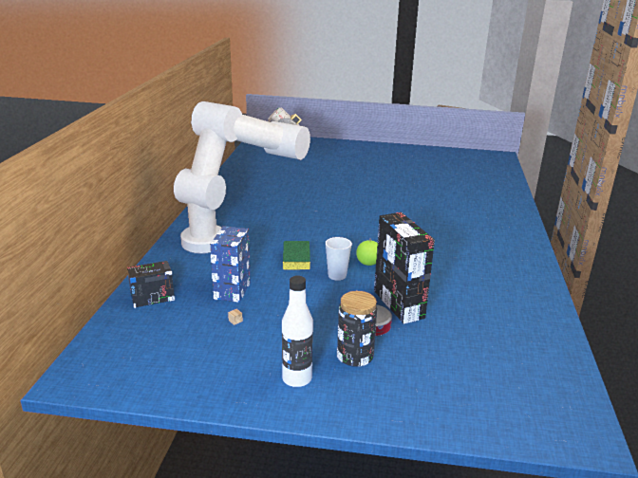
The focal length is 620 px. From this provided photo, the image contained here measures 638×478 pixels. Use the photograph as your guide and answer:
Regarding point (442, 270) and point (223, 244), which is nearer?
point (223, 244)

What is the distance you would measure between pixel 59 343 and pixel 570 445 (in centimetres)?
111.9

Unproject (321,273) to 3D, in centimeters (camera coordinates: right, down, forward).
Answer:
(0.6, 9.1, 162.6)

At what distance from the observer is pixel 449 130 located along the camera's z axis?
2.54m

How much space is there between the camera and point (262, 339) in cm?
136.9

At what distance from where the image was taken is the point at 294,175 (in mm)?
2238

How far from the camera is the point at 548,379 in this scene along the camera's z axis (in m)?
1.26

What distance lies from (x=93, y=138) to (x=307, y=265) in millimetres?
615

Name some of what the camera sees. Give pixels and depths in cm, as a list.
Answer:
- cup [338, 257]: 155.7 cm
- box [403, 266]: 138.0 cm
- bottle [297, 337]: 117.5 cm

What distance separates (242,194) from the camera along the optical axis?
6.809 ft

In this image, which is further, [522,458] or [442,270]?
[442,270]

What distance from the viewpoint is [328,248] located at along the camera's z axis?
1554 mm

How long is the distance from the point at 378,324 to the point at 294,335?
26.3cm

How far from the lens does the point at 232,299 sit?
1.50 m

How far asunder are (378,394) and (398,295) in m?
0.28

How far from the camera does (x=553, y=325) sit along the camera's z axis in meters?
1.43

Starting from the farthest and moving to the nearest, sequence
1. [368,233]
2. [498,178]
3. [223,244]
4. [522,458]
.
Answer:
[498,178] > [368,233] > [223,244] > [522,458]

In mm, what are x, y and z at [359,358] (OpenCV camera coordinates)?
(83, 248, 1272)
